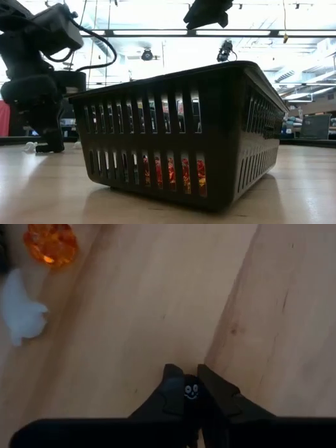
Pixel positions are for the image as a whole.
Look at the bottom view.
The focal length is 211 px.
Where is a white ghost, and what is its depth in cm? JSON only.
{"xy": [23, 313], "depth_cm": 9.3}
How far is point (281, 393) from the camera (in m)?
0.110
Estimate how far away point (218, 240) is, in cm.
10.8
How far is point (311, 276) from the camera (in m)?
0.114
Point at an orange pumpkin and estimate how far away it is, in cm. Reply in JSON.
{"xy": [50, 240], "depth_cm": 9.6}
